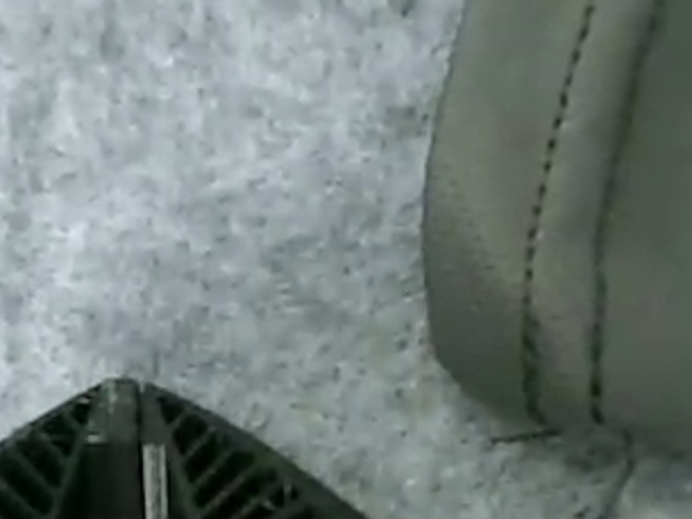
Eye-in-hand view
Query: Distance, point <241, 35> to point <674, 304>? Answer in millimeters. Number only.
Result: 54
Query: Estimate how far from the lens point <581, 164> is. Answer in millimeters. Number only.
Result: 111
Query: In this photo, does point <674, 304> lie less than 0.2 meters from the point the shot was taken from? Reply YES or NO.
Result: YES
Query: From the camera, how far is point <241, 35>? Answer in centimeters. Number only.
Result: 11.6
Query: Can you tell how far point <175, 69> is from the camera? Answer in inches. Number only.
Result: 4.6
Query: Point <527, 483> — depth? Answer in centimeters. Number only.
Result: 13.3
